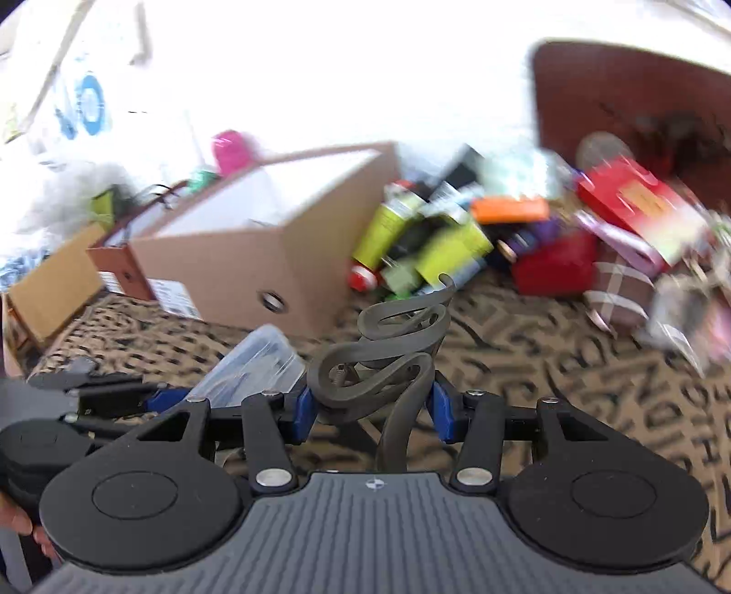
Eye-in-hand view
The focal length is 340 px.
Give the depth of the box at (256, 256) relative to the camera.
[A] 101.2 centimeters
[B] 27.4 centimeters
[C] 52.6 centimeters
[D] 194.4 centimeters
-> B
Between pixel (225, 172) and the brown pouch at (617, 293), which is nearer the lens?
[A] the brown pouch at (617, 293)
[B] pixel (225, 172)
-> A
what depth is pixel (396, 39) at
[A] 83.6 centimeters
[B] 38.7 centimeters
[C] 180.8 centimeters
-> B
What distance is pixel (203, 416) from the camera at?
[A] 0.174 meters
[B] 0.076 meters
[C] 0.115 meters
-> B
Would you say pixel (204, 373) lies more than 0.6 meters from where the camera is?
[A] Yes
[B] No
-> B
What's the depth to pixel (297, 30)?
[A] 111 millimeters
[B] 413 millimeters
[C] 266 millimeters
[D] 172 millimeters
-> B
